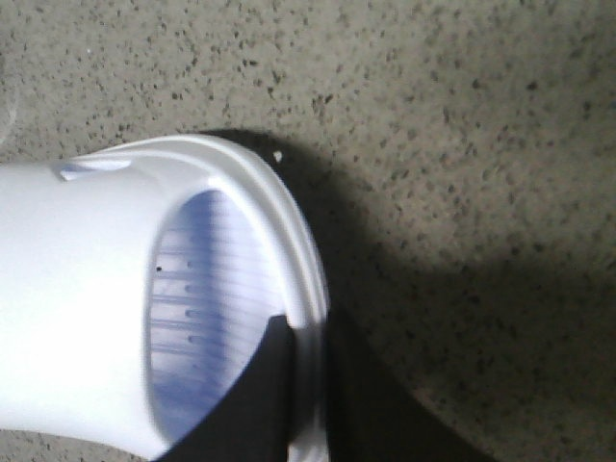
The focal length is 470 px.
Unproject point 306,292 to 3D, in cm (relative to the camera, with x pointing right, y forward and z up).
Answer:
(-0.1, 11.1, -1.7)

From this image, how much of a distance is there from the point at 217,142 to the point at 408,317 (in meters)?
0.079

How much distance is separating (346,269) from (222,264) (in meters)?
0.039

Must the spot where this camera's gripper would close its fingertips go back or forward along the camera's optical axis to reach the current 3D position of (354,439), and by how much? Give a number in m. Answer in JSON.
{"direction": "back", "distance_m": 0.050}

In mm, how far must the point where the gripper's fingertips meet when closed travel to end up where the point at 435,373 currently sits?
42

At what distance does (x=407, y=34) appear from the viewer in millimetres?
140

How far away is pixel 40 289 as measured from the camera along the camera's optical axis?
0.128 metres

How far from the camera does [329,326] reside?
10.4cm

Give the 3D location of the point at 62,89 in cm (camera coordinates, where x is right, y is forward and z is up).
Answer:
(-11.5, 21.9, 6.0)

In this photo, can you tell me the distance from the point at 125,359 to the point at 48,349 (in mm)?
24

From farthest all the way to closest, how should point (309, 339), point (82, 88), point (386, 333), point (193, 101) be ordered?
point (82, 88), point (193, 101), point (386, 333), point (309, 339)

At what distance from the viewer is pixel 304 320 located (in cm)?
10.6

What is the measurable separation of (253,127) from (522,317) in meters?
0.105

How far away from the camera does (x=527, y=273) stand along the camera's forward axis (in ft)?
0.410

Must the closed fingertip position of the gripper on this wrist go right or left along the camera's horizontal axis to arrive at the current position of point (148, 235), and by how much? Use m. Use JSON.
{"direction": "left", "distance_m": 0.043}

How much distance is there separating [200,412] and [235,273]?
0.137 feet

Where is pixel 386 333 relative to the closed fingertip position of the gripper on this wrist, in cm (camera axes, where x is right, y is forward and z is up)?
(2.2, 2.7, -0.2)

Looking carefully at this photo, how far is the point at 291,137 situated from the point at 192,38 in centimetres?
5.9

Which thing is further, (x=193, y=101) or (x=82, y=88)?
(x=82, y=88)

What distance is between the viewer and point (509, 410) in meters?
0.127

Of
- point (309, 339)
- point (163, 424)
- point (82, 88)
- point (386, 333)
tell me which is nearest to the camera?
point (309, 339)

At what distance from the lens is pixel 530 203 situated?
0.409 ft

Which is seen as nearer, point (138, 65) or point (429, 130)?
point (429, 130)

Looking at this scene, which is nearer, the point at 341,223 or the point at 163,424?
the point at 163,424

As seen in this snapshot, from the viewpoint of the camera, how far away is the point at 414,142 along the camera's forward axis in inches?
5.49

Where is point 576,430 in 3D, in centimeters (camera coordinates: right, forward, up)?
(6.7, 12.0, -5.3)

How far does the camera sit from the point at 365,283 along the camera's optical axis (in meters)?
0.147
